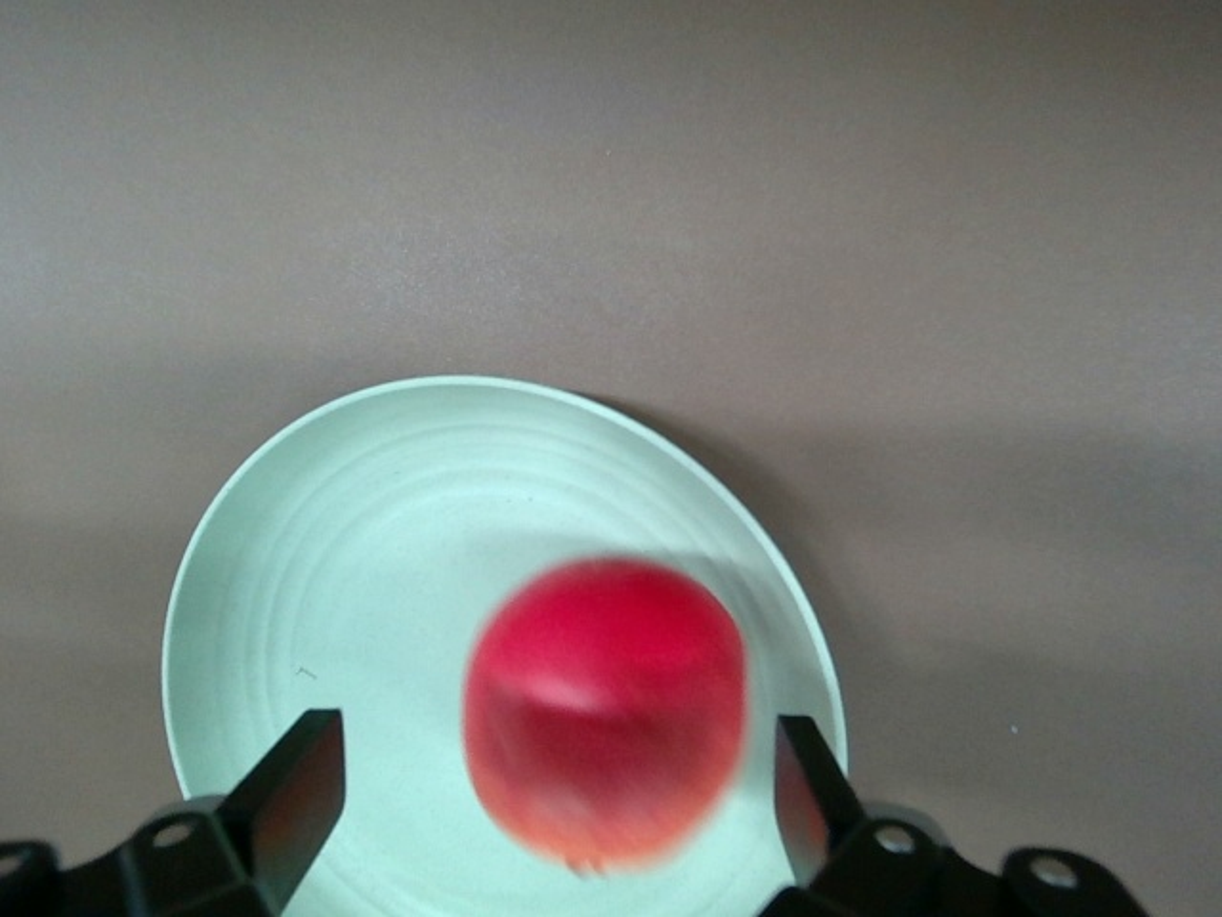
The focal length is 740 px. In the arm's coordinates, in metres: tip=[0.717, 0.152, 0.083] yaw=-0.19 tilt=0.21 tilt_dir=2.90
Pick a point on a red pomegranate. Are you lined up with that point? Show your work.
Red pomegranate: pixel (606, 711)
Where the gripper would land: (591, 688)
Offset right in the picture ≈ 0.004 m
Offset up in the picture ≈ -0.005 m
Picture right, in the arm's axes = (cos(yaw), sin(yaw)) = (cos(-0.19), sin(-0.19)) = (0.982, -0.189)
Picture up, in the arm's axes = (-sin(yaw), cos(yaw)) = (0.189, 0.982)
Move = offset right × picture right + offset up × picture up = 0.004 × (0.982, -0.189) + (-0.005) × (0.189, 0.982) = (0.003, -0.006) m
Target = tip + move = (0.717, 0.152) + (0.003, -0.006) = (0.720, 0.146) m
Length of the move = √(0.003² + (-0.006)²) = 0.007 m
Lined up (within 0.02 m)? 0.007 < 0.02, so yes
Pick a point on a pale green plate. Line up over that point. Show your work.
Pale green plate: pixel (382, 516)
Where the gripper would land: (591, 688)
Offset right in the picture ≈ -0.083 m
Offset up in the picture ≈ 0.033 m
Picture right, in the arm's axes = (cos(yaw), sin(yaw)) = (cos(-0.19), sin(-0.19)) = (0.982, -0.189)
Picture up, in the arm's axes = (-sin(yaw), cos(yaw)) = (0.189, 0.982)
Move = offset right × picture right + offset up × picture up = -0.083 × (0.982, -0.189) + 0.033 × (0.189, 0.982) = (-0.075, 0.048) m
Target = tip + move = (0.717, 0.152) + (-0.075, 0.048) = (0.642, 0.200) m
Length of the move = √((-0.075)² + 0.048²) = 0.089 m
Lined up already (within 0.02 m)? 0.089 ≥ 0.02, so no
